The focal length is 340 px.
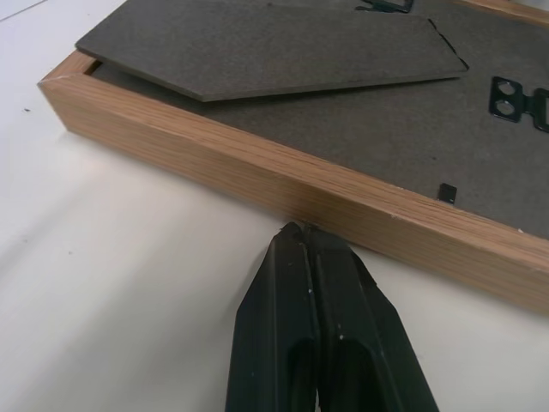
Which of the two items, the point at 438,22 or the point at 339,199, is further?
the point at 438,22

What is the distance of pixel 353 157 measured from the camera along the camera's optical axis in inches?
3.73

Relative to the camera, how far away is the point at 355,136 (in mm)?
98

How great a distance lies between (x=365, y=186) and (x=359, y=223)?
0.033 feet

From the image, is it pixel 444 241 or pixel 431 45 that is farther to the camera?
pixel 431 45

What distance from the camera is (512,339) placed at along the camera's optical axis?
0.324 feet

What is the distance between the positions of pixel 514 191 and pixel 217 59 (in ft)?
0.308

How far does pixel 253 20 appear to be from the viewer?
0.113m

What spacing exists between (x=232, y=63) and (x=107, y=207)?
6.0 centimetres

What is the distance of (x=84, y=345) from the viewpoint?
0.291 ft

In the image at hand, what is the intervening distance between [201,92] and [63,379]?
3.25 inches

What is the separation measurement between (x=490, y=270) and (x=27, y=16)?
211mm

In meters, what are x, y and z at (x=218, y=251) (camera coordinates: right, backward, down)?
(-0.017, -0.102, 0.013)

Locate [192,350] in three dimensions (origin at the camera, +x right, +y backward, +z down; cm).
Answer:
(-2.2, -9.0, 3.8)

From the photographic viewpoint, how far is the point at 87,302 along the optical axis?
0.308ft

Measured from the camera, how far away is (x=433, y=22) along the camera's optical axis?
0.138 metres

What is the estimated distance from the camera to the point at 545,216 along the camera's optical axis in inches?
3.59

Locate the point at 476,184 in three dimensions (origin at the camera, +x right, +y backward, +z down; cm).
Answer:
(5.7, -9.5, -0.6)

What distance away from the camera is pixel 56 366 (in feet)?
0.281

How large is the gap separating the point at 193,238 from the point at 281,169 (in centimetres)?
3.8

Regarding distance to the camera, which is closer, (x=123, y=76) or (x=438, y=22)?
(x=123, y=76)
